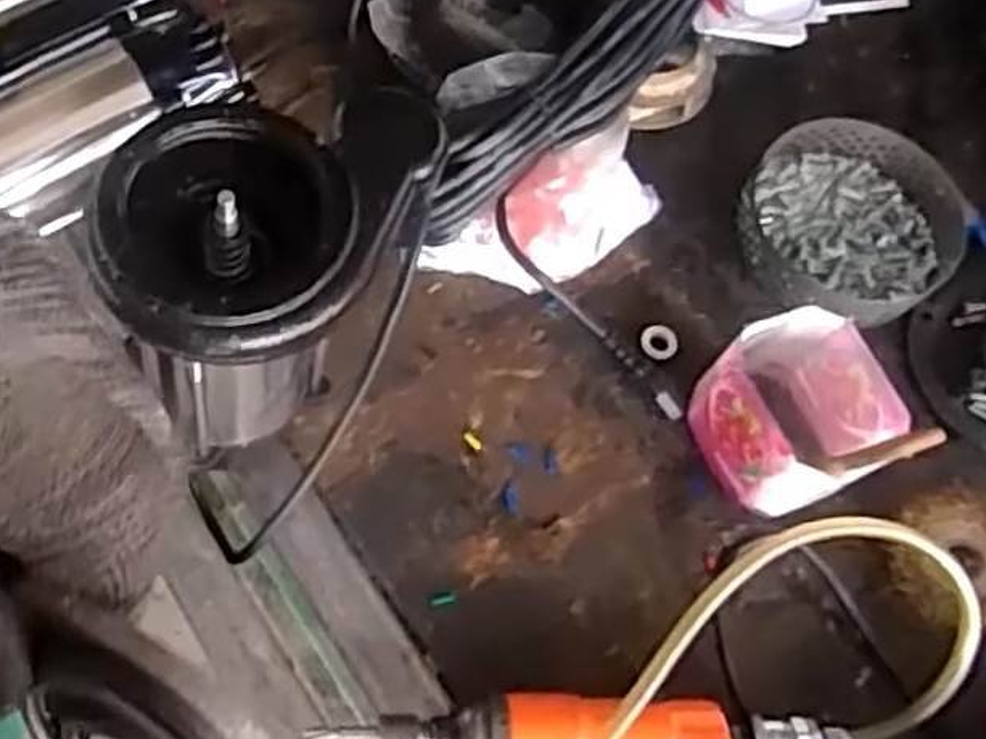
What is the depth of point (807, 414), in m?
0.57
